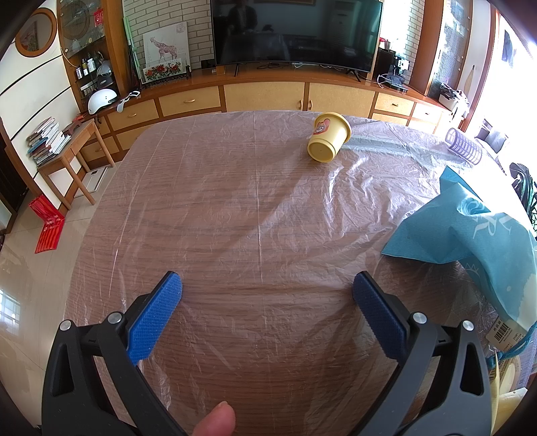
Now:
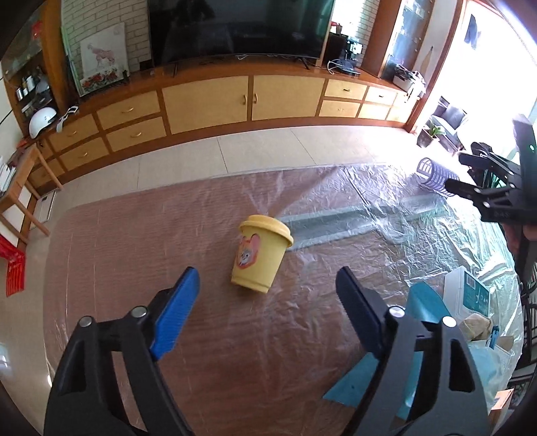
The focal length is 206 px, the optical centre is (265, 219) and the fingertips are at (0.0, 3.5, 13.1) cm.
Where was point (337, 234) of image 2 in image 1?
[382, 150]
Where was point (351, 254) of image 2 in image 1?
[393, 163]
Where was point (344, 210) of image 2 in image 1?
[386, 141]
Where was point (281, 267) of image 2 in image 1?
[342, 154]
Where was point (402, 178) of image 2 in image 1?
[432, 140]
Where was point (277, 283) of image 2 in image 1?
[339, 162]
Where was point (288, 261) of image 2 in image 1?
[346, 153]
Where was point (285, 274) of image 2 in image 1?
[345, 159]
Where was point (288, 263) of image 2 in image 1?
[347, 154]
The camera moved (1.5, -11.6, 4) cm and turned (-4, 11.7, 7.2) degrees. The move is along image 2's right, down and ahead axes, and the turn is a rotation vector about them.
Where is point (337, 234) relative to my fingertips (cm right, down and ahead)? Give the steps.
In image 1: (382, 150)
Lens distortion: too large to triangulate
Estimated depth: about 16.8 cm
Right of the camera: about 6.1 cm
Down from the camera: about 1.3 cm
Offset = (right, down, depth) - fingertips = (6.1, 1.3, 16.8) - (0.0, 3.5, 13.1) = (6.1, -2.2, 3.7) cm
Between the fingers? no
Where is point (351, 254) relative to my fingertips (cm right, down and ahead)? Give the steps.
In image 1: (393, 163)
Lens distortion: too large to triangulate
Estimated depth: about 15.9 cm
Right of the camera: about 7.1 cm
Down from the camera: about 2.9 cm
Offset = (right, down, depth) - fingertips = (7.1, 2.9, 15.9) - (0.0, 3.5, 13.1) = (7.1, -0.6, 2.8) cm
Between the fingers? no
